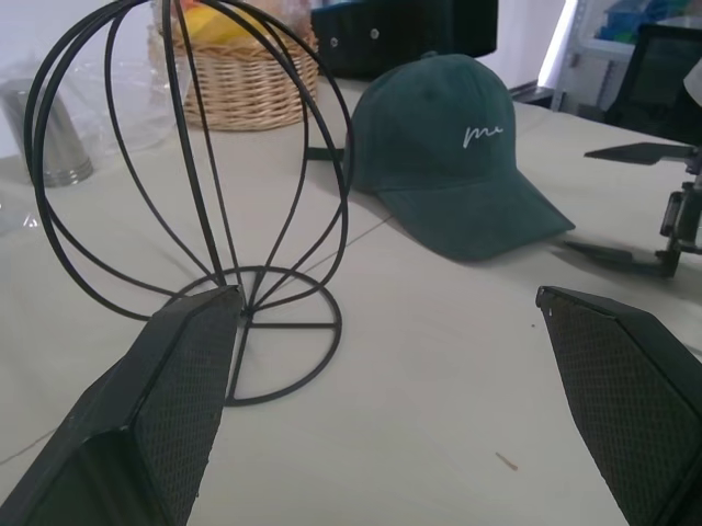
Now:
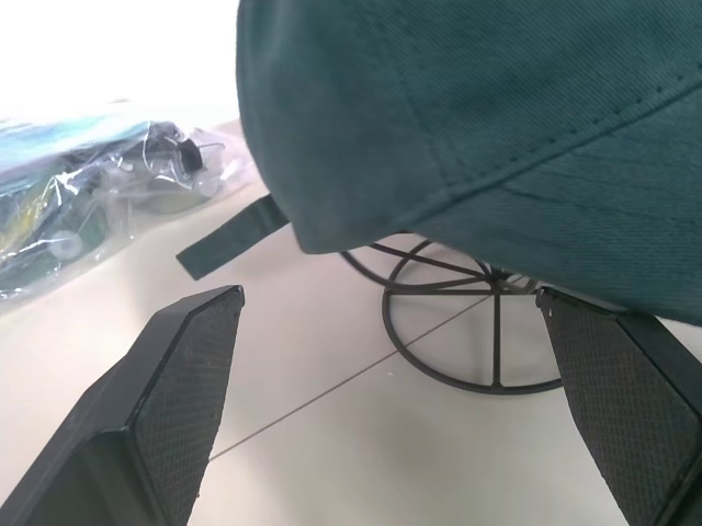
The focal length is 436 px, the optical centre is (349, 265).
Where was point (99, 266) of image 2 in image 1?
out of view
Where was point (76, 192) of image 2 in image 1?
out of view
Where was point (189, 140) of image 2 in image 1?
out of view
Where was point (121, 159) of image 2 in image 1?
out of view
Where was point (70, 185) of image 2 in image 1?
out of view
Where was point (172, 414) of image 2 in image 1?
on the gripper
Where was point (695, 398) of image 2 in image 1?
on the gripper
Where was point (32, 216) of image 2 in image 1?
out of view
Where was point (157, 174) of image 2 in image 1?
out of view
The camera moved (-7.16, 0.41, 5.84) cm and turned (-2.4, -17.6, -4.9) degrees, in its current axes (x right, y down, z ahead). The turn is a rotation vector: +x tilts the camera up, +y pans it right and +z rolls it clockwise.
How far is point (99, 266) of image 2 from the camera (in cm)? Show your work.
Match in image 1: out of view, so can't triangulate
Estimated depth: about 31.7 cm
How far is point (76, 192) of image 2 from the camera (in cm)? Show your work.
Match in image 1: out of view, so can't triangulate
Estimated depth: about 30.6 cm
